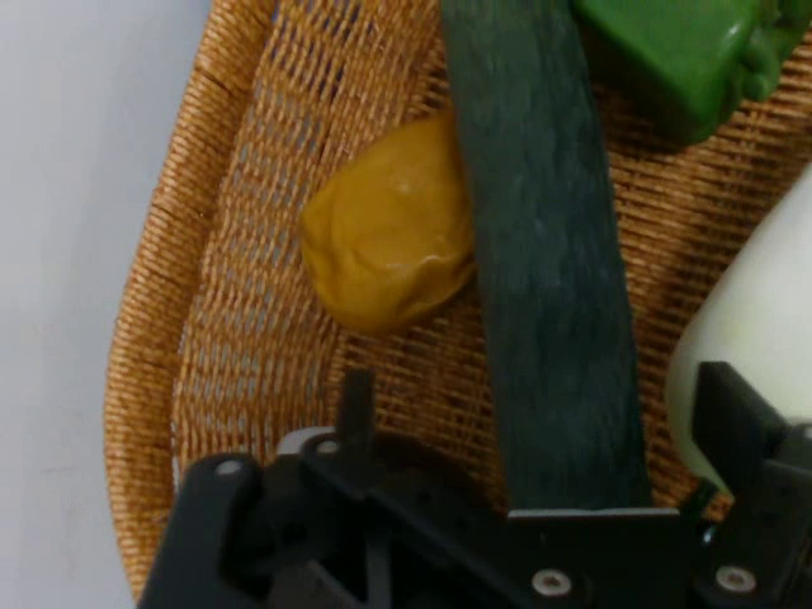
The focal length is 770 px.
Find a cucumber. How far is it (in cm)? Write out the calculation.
Position in the image: (538, 254)
Edge pixels: (478, 262), (617, 243)
Size in pixels = √((617 - 478)² + (262 - 243)²) = 140 px
Real size ≈ 3.5 cm
Distance from the camera = focal length · real size / size in pixels = 770 · 3.5 / 140 = 19.2 cm
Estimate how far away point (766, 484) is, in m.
0.118
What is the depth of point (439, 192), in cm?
22.0
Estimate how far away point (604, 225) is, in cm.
19.0
